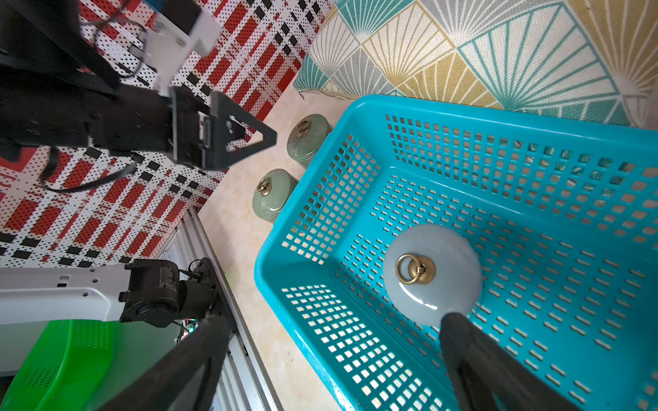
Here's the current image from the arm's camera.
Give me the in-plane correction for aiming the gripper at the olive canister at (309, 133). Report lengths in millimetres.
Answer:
34 to the left / 19 up
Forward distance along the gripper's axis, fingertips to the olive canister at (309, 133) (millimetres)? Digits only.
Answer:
300
